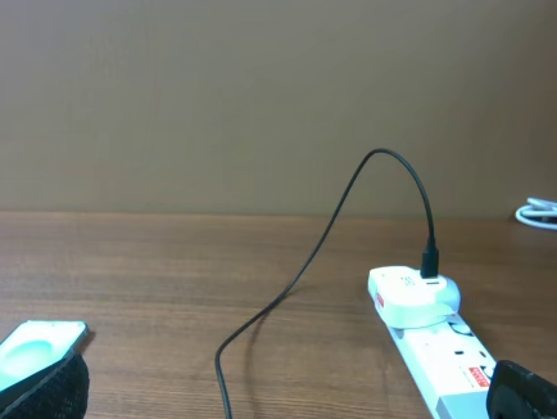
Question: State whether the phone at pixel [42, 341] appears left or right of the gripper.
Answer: Left, judging by the image.

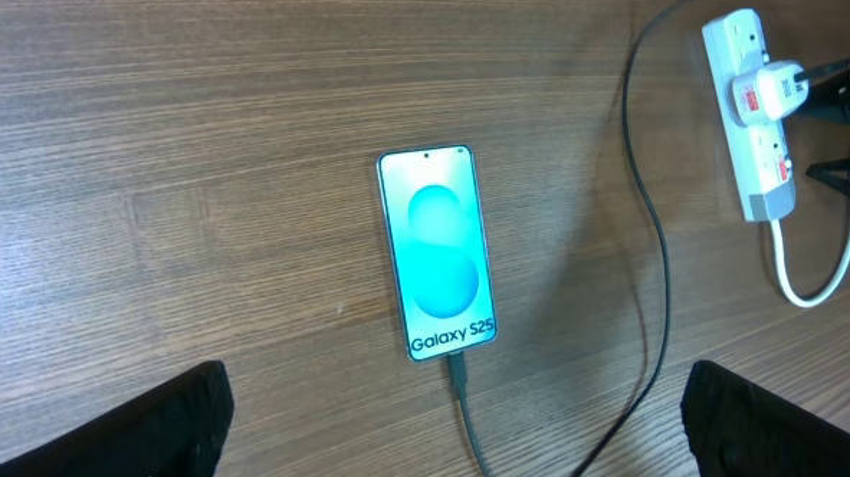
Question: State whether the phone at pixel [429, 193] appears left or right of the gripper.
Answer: Left, judging by the image.

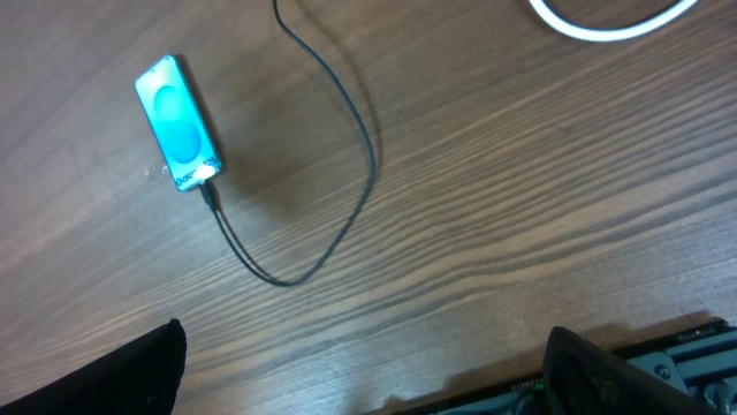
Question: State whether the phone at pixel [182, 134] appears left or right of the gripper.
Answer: Left, judging by the image.

